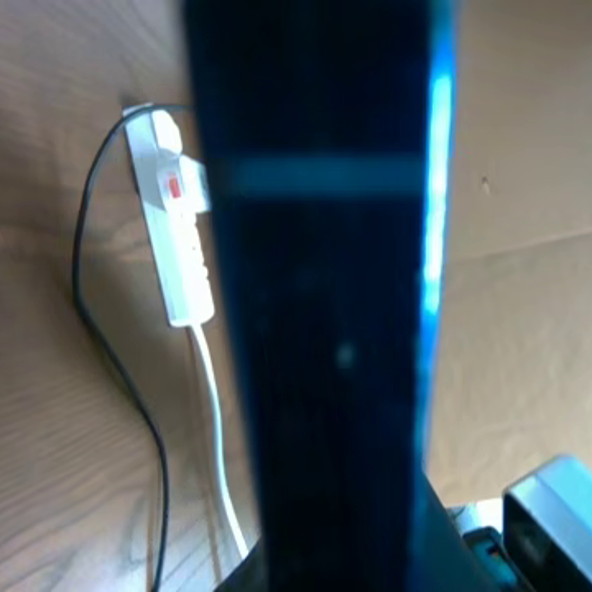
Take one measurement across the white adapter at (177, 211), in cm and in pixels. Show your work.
Real span ~ 19.8 cm
Endpoints: (154, 110), (203, 322)
Apparent span = sqrt((203 - 154)**2 + (322 - 110)**2) = 218 px
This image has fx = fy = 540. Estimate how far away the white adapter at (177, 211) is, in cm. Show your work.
Distance = focal length * real span / apparent span = 540 * 19.8 / 218 = 49.0 cm
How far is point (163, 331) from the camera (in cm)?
47.9
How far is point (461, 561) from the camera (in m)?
0.062
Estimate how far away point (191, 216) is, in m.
0.518
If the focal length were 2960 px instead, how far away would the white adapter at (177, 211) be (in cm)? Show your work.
Distance = focal length * real span / apparent span = 2960 * 19.8 / 218 = 268.8 cm
